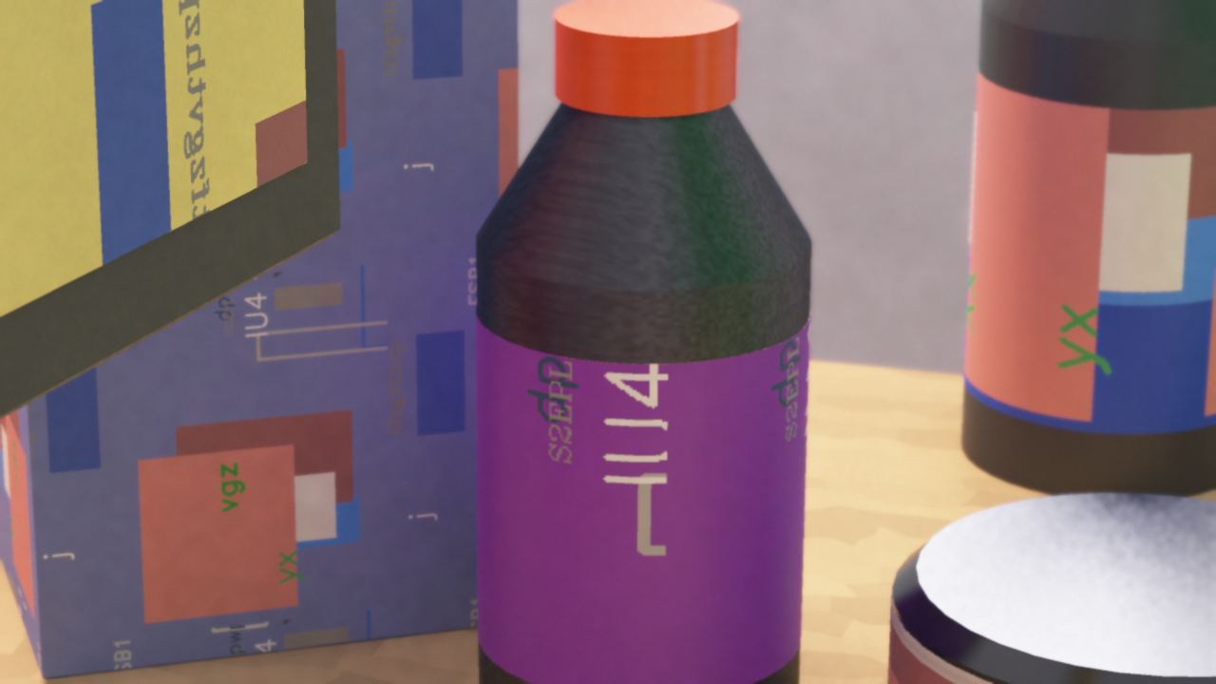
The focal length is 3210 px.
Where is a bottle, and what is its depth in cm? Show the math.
Pixel: (642, 372)
Edges: (476, 342), (809, 342)
Size in pixels = 809 - 476 = 333 px
Actual size ≈ 5.5 cm
Depth = focal length * actual size / size in pixels = 3210 * 5.5 / 333 = 53.0 cm
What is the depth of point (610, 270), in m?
0.508
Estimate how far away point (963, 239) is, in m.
1.090
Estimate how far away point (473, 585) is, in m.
0.590
